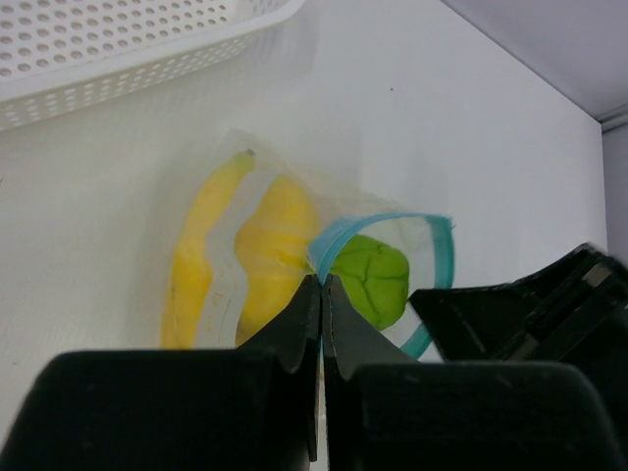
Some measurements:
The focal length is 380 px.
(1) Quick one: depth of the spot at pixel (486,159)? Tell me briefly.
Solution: About 50.1 cm.
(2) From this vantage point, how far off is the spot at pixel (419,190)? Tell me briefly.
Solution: Looks like 43.1 cm.
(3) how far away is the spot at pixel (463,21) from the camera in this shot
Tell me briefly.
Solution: Around 54.0 cm.
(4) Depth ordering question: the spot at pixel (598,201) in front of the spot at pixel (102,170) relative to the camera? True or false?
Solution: false
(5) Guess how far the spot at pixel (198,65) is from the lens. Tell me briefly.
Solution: I'd say 30.8 cm.
